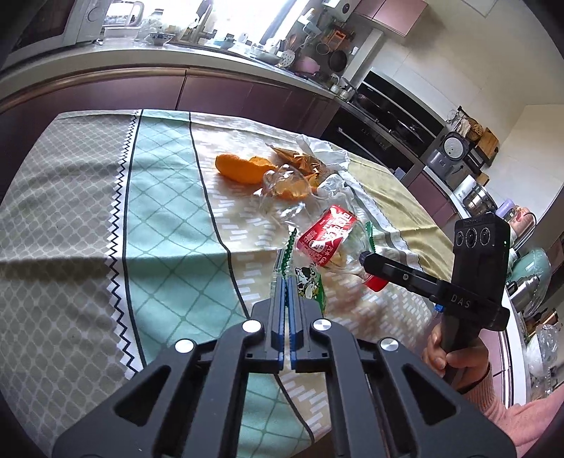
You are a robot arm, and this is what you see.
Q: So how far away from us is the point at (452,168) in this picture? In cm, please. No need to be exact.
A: Roughly 136 cm from the viewpoint.
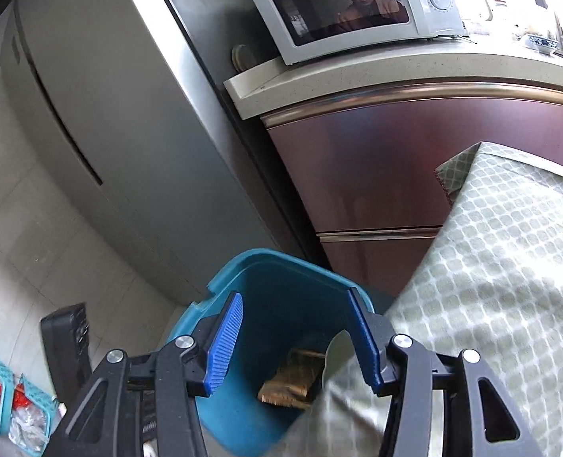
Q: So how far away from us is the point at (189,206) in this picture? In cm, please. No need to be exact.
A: Roughly 53 cm from the viewpoint.
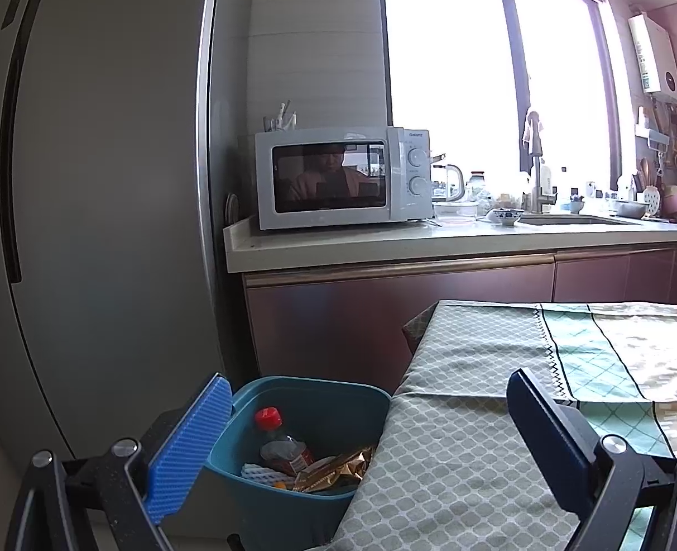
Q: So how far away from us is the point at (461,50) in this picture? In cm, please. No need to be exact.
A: Roughly 121 cm from the viewpoint.
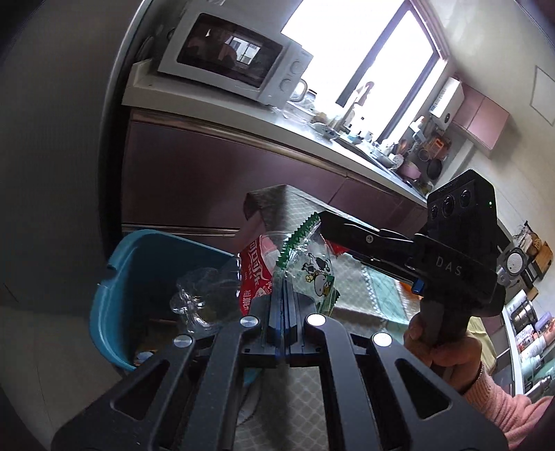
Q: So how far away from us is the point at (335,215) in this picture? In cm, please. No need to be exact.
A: Roughly 14 cm from the viewpoint.
